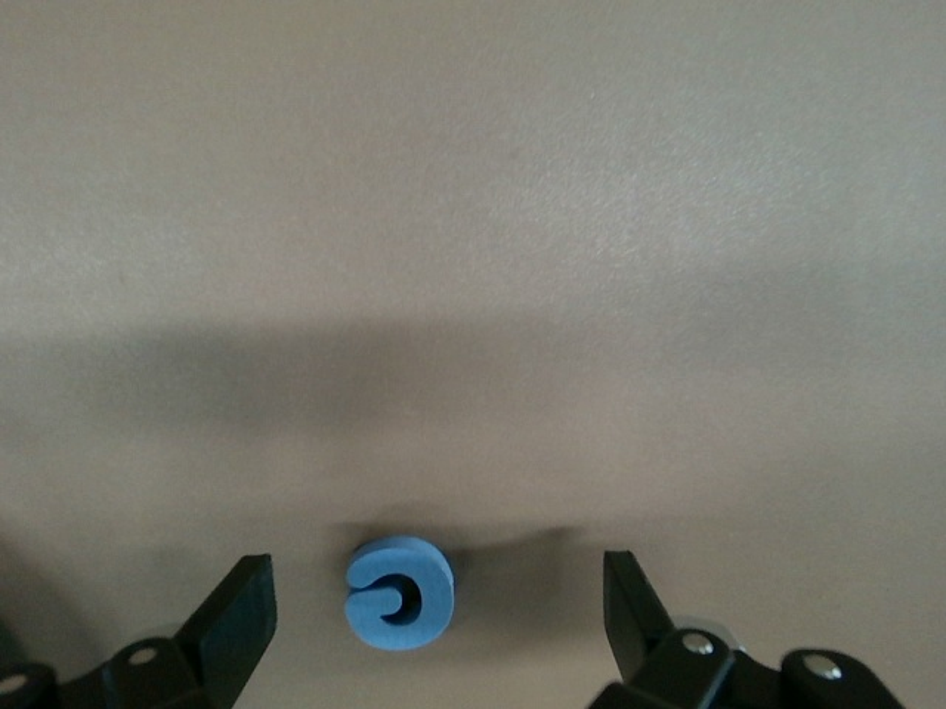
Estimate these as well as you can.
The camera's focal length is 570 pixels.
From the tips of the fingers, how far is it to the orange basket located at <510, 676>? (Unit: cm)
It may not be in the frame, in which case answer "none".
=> none
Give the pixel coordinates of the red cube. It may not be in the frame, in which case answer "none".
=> none
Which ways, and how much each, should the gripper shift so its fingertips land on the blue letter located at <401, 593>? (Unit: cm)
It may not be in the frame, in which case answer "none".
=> 1.1 centimeters to the left, then 0.9 centimeters down, then 0.0 centimeters back
